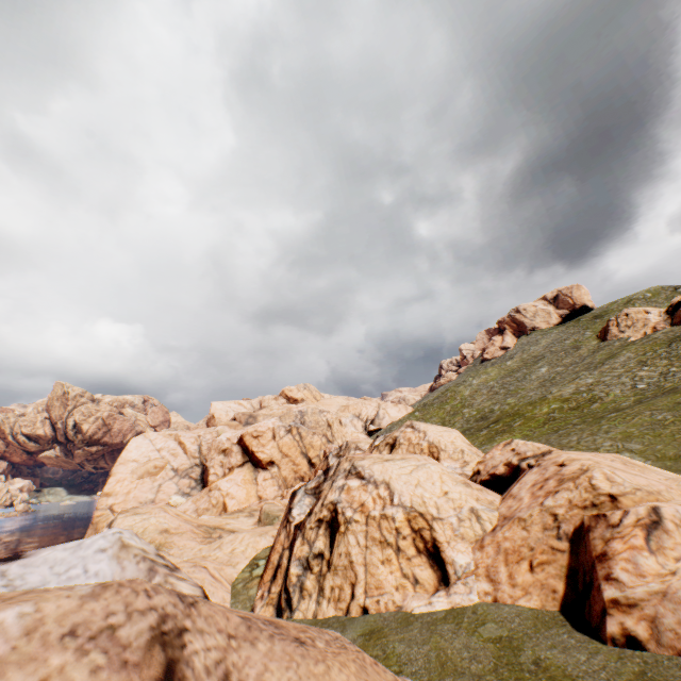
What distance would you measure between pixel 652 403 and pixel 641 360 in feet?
87.9

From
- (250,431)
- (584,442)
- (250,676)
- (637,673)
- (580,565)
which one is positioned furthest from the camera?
(250,431)

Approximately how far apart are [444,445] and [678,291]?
85858mm

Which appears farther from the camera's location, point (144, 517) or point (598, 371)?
point (598, 371)

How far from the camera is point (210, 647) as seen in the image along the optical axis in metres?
5.20

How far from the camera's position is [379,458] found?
19422 mm

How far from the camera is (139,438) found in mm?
73562

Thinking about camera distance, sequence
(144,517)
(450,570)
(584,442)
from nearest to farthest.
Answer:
(450,570), (584,442), (144,517)

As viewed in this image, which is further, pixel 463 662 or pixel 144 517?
pixel 144 517

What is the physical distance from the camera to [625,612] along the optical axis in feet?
25.9

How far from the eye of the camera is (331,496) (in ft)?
58.3

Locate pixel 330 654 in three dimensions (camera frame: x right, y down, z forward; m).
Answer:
(-0.19, 5.86, 6.34)

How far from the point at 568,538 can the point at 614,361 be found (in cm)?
5658

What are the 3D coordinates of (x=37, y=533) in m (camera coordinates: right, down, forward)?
(-64.35, 41.05, 72.38)

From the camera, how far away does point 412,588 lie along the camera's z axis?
13094 millimetres

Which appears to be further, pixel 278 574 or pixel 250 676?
pixel 278 574

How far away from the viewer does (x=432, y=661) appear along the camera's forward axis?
9180mm

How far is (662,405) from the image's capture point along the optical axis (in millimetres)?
27016

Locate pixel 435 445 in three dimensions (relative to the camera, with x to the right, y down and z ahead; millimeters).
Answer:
(8299, 9133, 29672)

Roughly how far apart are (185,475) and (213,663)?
2984 inches

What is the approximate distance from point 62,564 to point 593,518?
13.8 metres

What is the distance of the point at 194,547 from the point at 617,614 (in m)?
23.8

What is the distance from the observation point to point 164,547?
88.9ft
